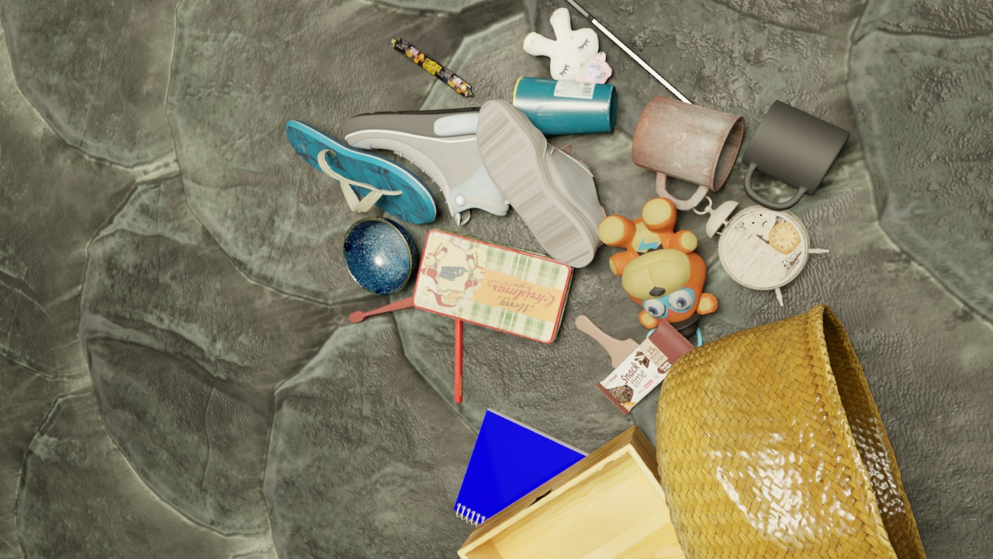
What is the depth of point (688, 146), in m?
0.798
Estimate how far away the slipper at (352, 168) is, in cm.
101.8
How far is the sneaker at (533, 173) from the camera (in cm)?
90.5
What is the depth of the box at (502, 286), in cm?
96.2
